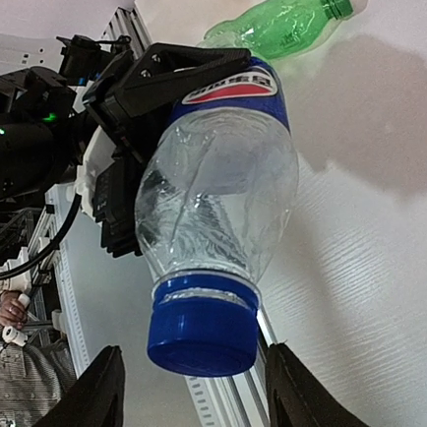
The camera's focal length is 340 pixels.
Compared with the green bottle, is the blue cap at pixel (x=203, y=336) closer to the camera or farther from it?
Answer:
closer
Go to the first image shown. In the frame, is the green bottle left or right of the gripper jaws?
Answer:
right
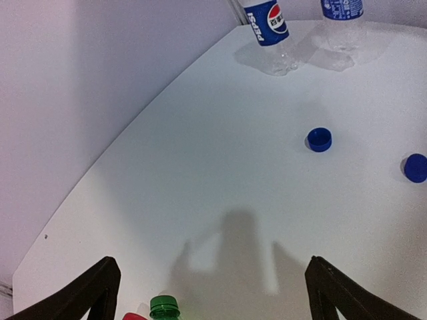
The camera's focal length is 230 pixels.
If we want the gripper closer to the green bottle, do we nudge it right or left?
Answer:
left
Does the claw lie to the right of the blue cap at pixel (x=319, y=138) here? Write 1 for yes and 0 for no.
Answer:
0
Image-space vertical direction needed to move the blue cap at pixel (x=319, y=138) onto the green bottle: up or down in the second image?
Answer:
down
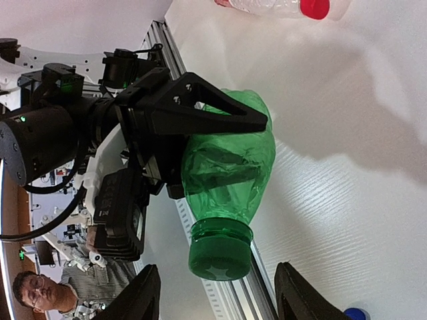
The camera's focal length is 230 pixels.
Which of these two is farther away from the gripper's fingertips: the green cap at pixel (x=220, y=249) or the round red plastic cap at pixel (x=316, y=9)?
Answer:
round red plastic cap
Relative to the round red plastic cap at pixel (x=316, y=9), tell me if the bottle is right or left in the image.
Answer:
left
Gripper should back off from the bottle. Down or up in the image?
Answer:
down
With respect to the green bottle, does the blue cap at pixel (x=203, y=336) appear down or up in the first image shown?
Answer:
down
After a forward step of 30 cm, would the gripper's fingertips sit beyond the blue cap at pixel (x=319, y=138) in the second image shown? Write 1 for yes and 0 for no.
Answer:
1
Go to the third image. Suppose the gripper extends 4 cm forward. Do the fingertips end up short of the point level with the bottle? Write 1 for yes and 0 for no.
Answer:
1
